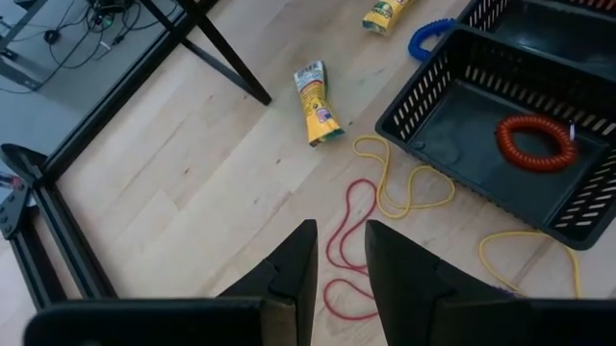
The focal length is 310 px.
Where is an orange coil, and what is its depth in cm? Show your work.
Pixel: (523, 123)
Endpoints: (536, 115), (536, 170)
Size in the image = 170 - 115 = 55 px
Actual size ≈ 4.5 cm
Distance from the camera = focal length · actual size / size in the image = 310 · 4.5 / 55 = 25.4 cm
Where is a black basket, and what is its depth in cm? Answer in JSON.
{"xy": [484, 82], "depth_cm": 27.1}
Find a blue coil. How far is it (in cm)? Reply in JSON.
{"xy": [433, 30], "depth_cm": 31.4}
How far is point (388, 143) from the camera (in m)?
0.30
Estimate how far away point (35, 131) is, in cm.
207.3
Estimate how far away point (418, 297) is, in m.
0.07
